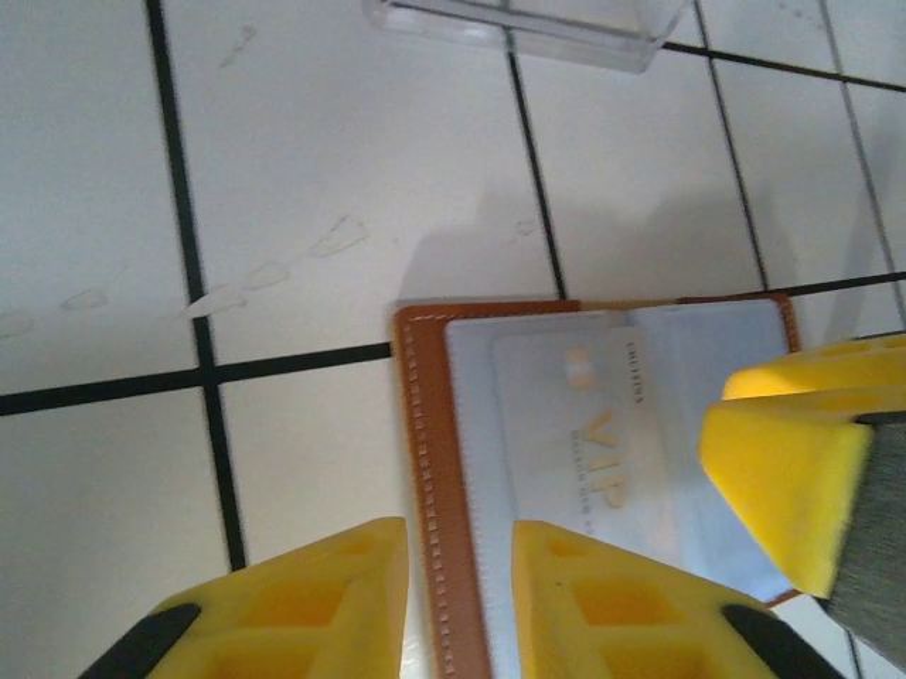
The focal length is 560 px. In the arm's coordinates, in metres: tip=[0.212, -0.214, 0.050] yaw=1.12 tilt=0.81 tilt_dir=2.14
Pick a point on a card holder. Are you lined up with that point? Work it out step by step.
Card holder: at (419, 425)
Going straight down, the gripper lands at: (369, 522)
Error right in the image ≈ 0.011 m
Error up in the image ≈ 0.023 m
Image right, in the arm's axes = (cos(yaw), sin(yaw)) = (cos(1.12), sin(1.12)) = (0.436, 0.900)
Image up, in the arm's axes = (-sin(yaw), cos(yaw)) = (-0.900, 0.436)
Move = error right · image right + error up · image up = 0.011 · (0.436, 0.900) + 0.023 · (-0.900, 0.436) = (-0.016, 0.020) m
Target = tip + move = (0.212, -0.214) + (-0.016, 0.020) = (0.196, -0.194) m
Distance to move = √((-0.016)² + 0.020²) = 0.026 m
Lined up (within 0.02 m)? 0.026 ≥ 0.02, so no
